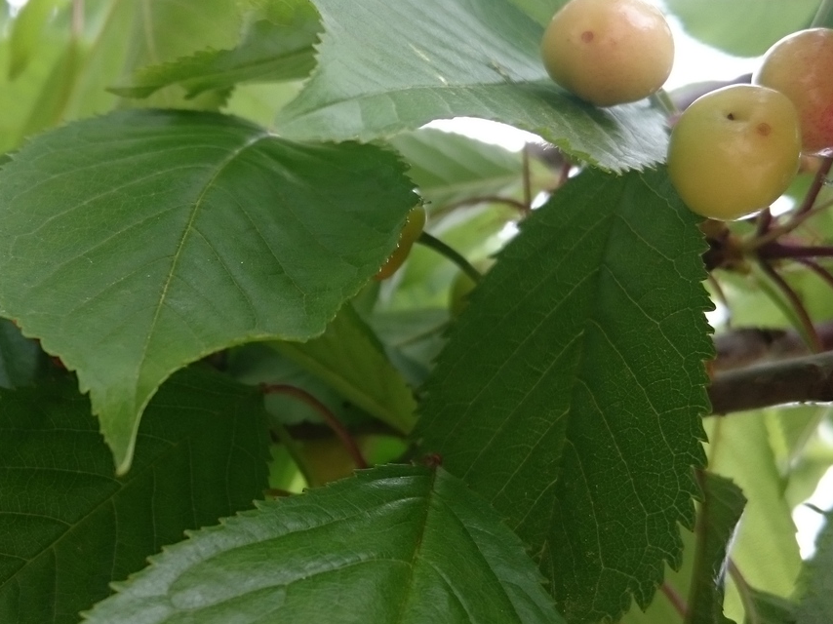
How far away does pixel <714, 137> sit from the point where this was shot (cm)?
=> 17 centimeters
Need depth of the red and yellow cherry at <734, 150> from the camera. (in cm)
=> 17 centimeters
What's the distance between pixel <654, 292> and the red and yellow cherry at <734, 150> (cm)?
=> 2 centimeters
depth from camera for pixel <201, 317>
(in cm)
=> 16 centimeters
Are the camera and the green leaf at <583, 387> separated by more than 8 centimeters?
=> yes
Say the depth of pixel <31, 300>. (in cm)
=> 16 centimeters
